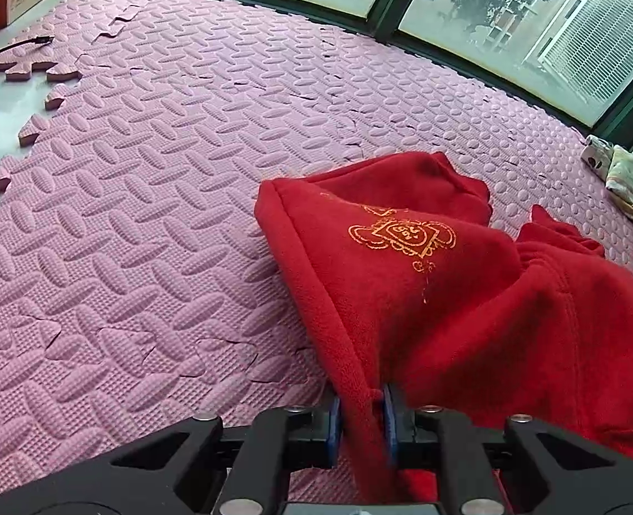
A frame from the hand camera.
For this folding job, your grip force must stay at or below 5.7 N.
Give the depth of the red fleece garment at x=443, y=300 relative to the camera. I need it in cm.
approximately 19.0 cm

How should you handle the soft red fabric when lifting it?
Pinch a fold and lift gently

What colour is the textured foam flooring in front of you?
Pinkish purple

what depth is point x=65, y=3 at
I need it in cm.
approximately 43.7 cm

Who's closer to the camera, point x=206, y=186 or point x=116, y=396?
point x=116, y=396

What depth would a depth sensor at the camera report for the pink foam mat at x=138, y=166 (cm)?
approximately 28.6 cm

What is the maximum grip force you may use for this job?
The maximum grip force I may use is 5.7 N.

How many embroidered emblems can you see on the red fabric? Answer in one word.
One

